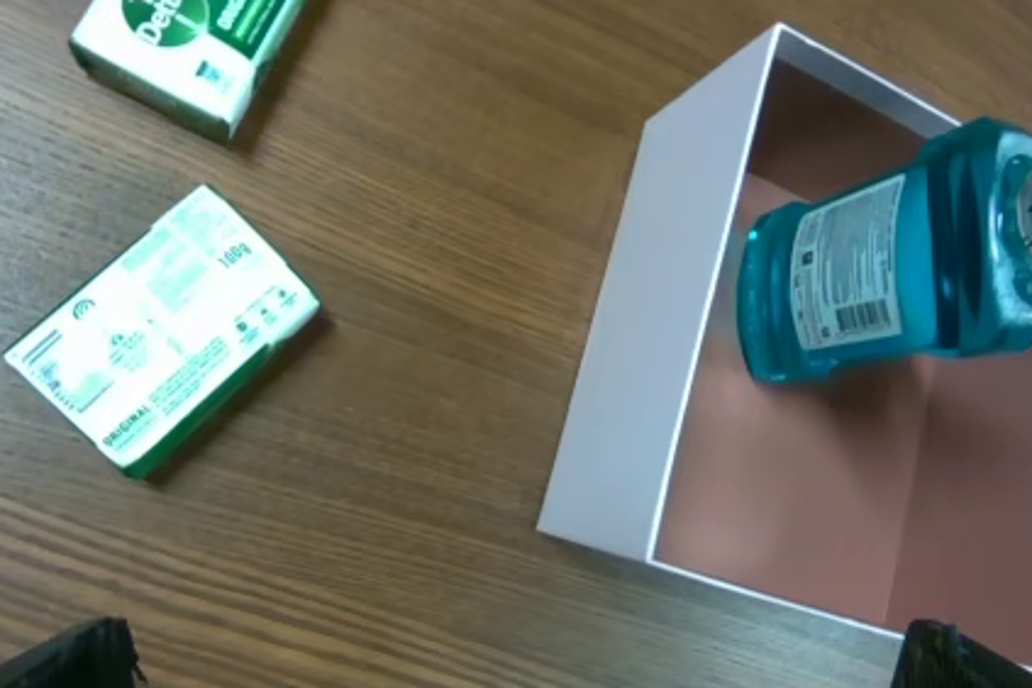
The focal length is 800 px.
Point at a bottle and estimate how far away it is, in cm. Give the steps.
Pixel: (899, 269)
Endpoints: (955, 131), (987, 353)
Size in the image = √((987 - 955)² + (353 - 131)²) = 224 px
Real size ≈ 7.4 cm
Distance = focal length · real size / size in the image = 800 · 7.4 / 224 = 26.4 cm
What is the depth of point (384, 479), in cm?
30.4
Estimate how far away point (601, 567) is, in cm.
33.2
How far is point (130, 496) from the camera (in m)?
0.274
